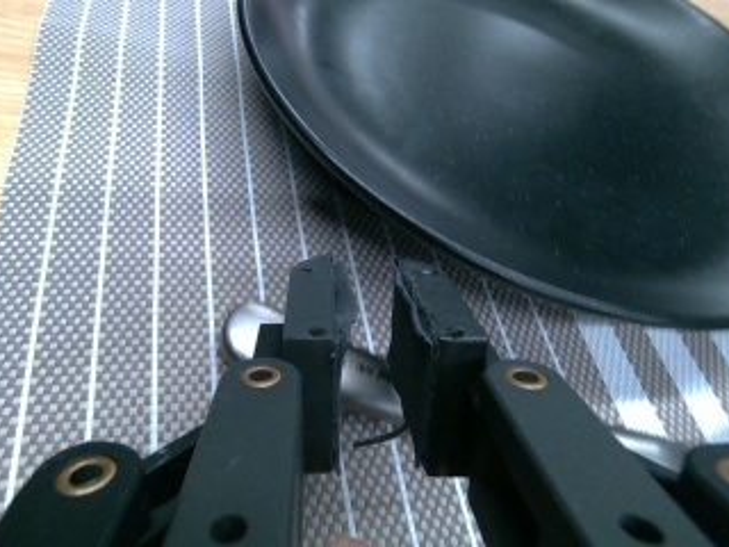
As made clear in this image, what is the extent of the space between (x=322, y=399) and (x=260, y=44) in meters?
0.11

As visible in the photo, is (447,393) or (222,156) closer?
(447,393)

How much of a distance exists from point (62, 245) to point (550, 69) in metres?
0.19

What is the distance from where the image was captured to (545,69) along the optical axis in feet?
0.69

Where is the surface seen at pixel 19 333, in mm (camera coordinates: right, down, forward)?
(-76, 13, 102)

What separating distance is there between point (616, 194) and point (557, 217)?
0.03 m

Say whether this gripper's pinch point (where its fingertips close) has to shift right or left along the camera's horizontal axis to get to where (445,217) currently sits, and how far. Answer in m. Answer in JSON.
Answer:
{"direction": "right", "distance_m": 0.023}

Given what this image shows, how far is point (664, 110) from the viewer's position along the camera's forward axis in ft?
0.69

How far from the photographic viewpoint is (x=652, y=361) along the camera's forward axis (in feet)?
0.48

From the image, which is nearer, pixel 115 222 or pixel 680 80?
pixel 115 222

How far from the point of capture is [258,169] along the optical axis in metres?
0.15

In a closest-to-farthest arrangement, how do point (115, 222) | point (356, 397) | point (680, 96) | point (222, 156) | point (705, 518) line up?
1. point (705, 518)
2. point (356, 397)
3. point (115, 222)
4. point (222, 156)
5. point (680, 96)

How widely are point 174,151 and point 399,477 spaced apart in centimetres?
10.8

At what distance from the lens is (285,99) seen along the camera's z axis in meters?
0.12

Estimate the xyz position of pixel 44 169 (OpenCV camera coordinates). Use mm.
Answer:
(-86, -28, 126)

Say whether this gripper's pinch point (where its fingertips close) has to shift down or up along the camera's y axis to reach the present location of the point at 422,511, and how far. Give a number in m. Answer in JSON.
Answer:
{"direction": "down", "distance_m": 0.043}

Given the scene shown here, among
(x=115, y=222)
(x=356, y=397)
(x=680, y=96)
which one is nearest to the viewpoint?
(x=356, y=397)

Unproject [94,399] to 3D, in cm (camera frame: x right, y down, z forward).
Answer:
(-5.7, 2.7, 9.9)

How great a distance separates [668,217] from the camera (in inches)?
6.78

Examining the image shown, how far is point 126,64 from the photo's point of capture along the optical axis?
15.5cm

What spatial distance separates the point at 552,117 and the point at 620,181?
0.114 feet

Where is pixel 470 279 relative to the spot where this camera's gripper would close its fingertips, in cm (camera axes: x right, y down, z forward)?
(3.1, -0.6, 3.1)

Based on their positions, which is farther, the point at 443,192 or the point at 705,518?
the point at 443,192

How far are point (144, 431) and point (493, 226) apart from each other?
107 millimetres

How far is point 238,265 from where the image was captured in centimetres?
12.7

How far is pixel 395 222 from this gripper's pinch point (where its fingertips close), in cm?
2.1

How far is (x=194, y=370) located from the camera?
109 millimetres
